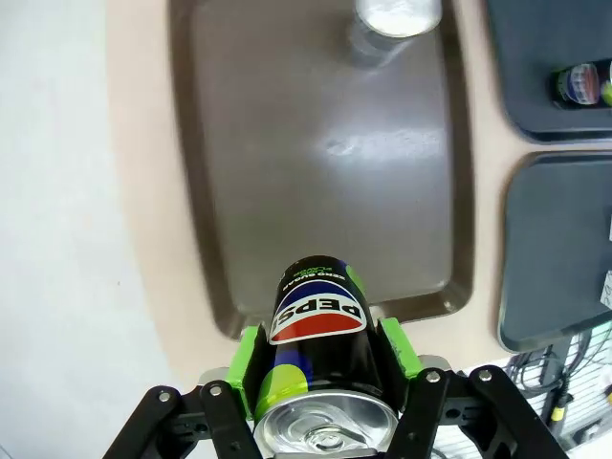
Relative to the camera, point (x=192, y=48) sits at a depth of 12.0 inches.
Relative to the camera, point (x=93, y=255) sits at a depth of 14.9 inches.
Relative to the camera, point (x=176, y=107) sits at a depth of 12.0 inches.
Relative to the camera, point (x=94, y=340) sits at a depth of 16.5 inches.
